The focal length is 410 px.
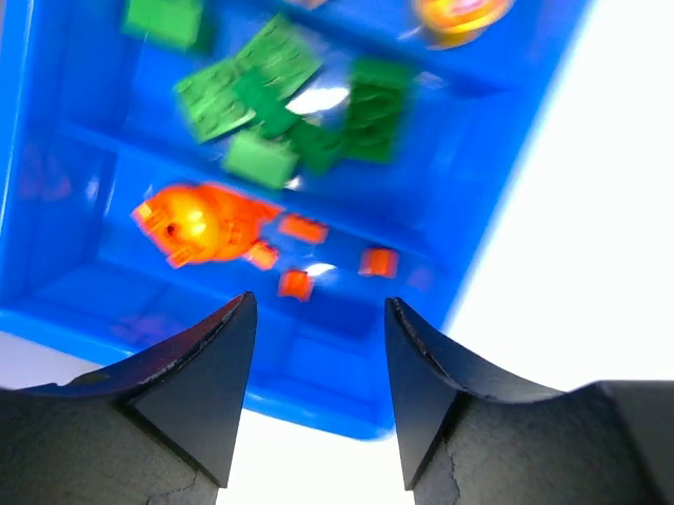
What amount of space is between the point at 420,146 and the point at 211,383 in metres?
0.181

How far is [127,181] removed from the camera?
0.782 feet

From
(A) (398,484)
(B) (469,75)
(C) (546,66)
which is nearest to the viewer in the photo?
(C) (546,66)

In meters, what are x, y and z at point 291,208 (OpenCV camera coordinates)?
(-0.020, -0.021, 0.190)

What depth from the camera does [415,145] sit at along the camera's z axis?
23.3 cm

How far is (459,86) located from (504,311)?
145 millimetres

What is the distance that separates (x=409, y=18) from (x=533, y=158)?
0.348 ft

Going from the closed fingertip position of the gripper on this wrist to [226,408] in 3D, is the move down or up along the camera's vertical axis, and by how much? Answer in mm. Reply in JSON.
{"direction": "down", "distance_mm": 24}

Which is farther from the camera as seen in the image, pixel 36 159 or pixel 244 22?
pixel 244 22

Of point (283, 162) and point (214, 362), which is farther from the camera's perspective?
point (283, 162)

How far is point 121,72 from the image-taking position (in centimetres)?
20.8

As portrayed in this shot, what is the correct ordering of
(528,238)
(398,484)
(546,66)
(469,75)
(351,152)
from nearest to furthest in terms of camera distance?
(546,66) → (469,75) → (351,152) → (528,238) → (398,484)

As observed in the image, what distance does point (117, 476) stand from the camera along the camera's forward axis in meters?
0.062

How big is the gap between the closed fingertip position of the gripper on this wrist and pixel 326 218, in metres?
0.059

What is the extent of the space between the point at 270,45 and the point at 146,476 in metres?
0.192

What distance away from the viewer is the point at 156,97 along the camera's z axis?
0.224 meters

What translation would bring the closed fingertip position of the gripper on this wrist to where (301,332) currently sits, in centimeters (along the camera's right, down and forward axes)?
(-1.5, 3.1, 10.6)

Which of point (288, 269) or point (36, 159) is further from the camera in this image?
point (288, 269)

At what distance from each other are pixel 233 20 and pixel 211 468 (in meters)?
0.209

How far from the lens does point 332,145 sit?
0.216m

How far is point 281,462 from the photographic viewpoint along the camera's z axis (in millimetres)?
304

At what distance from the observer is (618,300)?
0.873 feet

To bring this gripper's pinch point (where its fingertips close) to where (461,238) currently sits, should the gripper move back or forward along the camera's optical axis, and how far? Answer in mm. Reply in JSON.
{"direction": "forward", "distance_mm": 26}

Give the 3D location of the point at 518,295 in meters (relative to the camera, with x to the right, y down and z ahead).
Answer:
(0.118, 0.026, 0.265)

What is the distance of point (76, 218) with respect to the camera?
214mm

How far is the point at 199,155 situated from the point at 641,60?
25.0 cm

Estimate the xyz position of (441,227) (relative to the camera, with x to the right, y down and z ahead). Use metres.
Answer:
(0.054, -0.014, 0.208)
